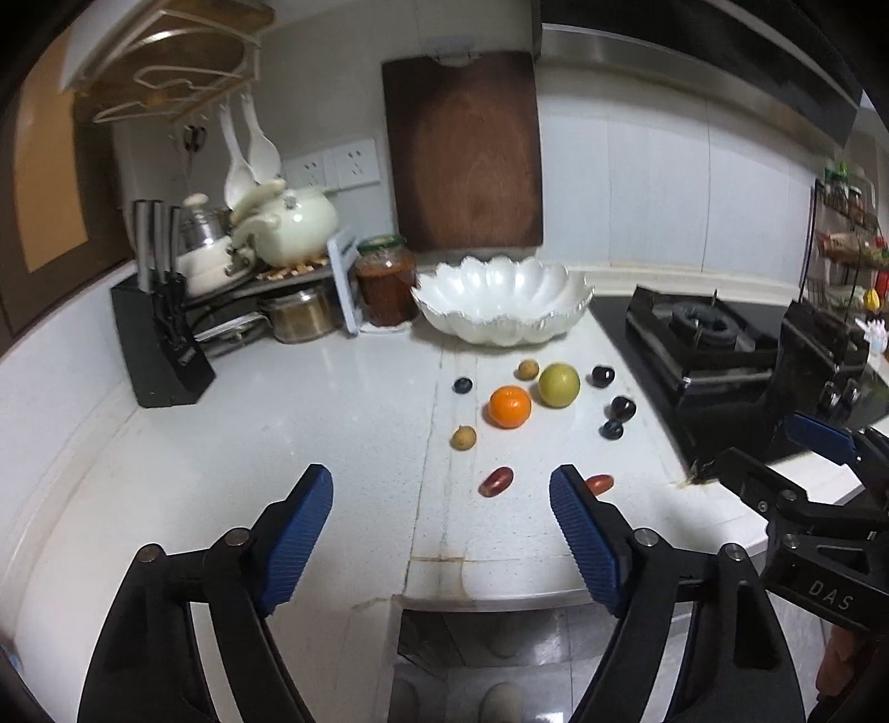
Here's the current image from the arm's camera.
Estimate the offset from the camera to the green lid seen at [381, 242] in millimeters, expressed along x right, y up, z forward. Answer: (-94, 215, 509)
